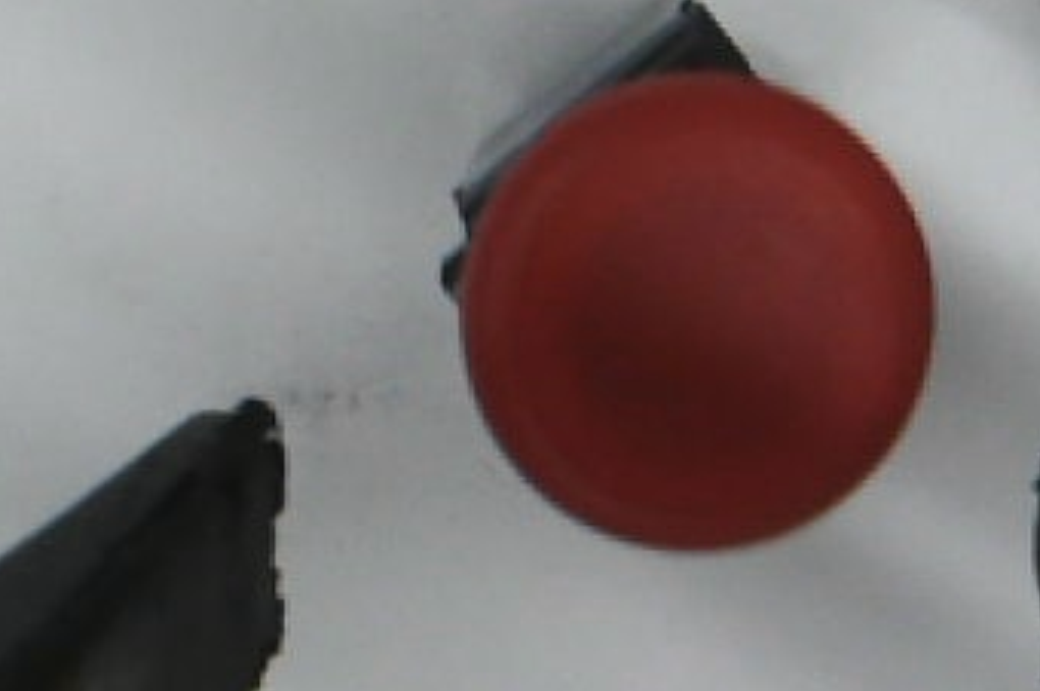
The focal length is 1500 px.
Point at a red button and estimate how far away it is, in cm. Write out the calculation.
Location: (698, 276)
Endpoints: (531, 479), (862, 148)
Apparent size = sqrt((862 - 531)^2 + (479 - 148)^2) = 468 px
Physical size: about 3.7 cm
Depth = focal length * physical size / apparent size = 1500 * 3.7 / 468 = 11.9 cm
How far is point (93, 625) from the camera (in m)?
0.085
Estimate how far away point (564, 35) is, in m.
0.189
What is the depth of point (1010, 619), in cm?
20.8
